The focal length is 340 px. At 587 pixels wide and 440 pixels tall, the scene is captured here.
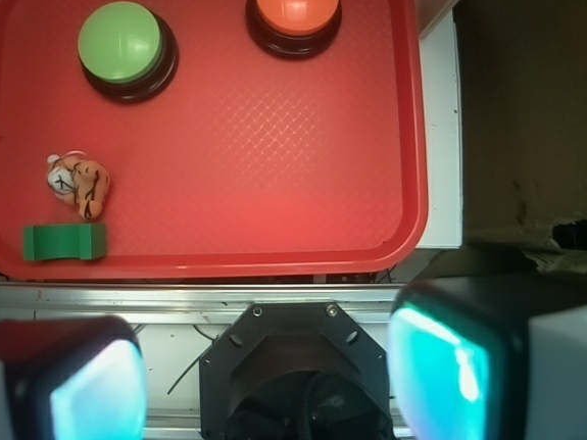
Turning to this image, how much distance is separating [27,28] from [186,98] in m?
0.19

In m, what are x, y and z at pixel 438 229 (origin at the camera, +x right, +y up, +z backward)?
(0.139, -0.009, -0.329)

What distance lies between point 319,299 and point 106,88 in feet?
0.88

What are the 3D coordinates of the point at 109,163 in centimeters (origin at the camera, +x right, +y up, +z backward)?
(-16.9, 5.2, -29.5)

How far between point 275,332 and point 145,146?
20.1cm

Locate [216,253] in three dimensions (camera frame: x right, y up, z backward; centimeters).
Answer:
(-6.9, -3.0, -30.1)

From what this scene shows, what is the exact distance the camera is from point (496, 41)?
1.070 ft

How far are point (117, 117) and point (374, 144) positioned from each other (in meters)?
0.24

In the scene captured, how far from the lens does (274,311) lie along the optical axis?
263 mm

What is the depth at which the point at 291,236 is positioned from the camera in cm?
30.8

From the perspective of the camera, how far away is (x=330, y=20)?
11.59 inches

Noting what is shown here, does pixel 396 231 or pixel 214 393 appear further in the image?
pixel 396 231

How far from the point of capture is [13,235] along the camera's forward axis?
282mm

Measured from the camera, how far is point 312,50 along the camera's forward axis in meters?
0.31

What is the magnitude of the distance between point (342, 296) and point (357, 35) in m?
0.25

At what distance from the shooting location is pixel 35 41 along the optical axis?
11.57 inches

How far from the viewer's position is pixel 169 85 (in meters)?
0.30

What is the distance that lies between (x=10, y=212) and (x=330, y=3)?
349 millimetres

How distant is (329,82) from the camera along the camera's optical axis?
31.6 centimetres

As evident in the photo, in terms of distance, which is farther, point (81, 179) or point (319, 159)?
point (319, 159)
